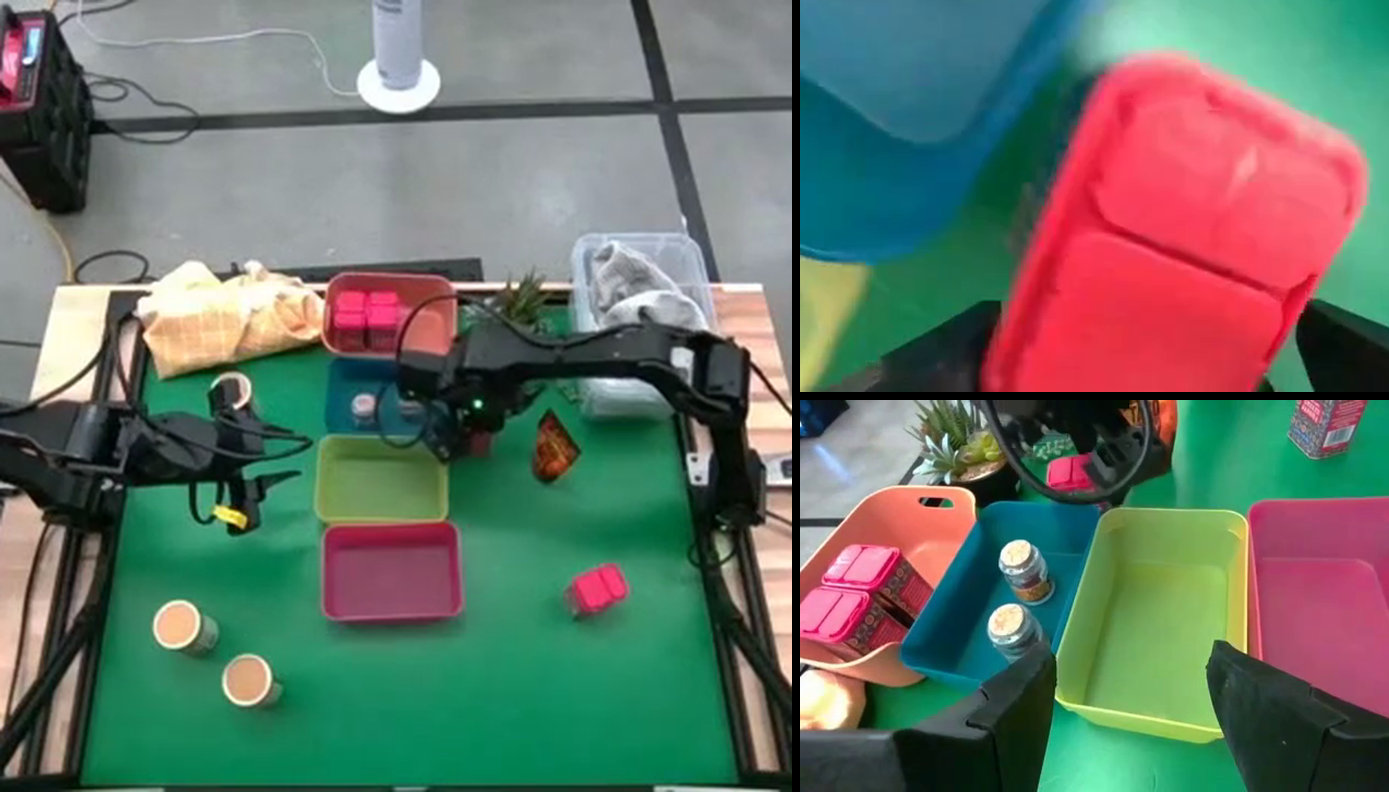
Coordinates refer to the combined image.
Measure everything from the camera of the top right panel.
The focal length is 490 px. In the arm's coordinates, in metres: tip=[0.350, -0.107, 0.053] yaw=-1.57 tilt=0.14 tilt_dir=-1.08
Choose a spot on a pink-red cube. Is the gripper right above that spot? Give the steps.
Pink-red cube: at (1172, 258)
Going straight down, the gripper lands at: (1159, 320)
Offset right in the image ≈ -0.006 m (as if seen from straight overhead; perspective puts the point's pixel right of the landing spot)
Offset up in the image ≈ 0.026 m
Image right, in the arm's axes = (cos(yaw), sin(yaw)) = (cos(-1.57), sin(-1.57)) = (0.001, -1.000)
Image up, in the arm's axes = (-sin(yaw), cos(yaw)) = (1.000, 0.001)
Move = offset right × image right + offset up × image up = -0.006 × (0.001, -1.000) + 0.026 × (1.000, 0.001) = (0.026, 0.006) m
Target = tip + move = (0.350, -0.107) + (0.026, 0.006) = (0.376, -0.101) m
Length of the move = √(0.026² + 0.006²) = 0.027 m
Lined up (within 0.02 m)? 0.027 ≥ 0.02, so no
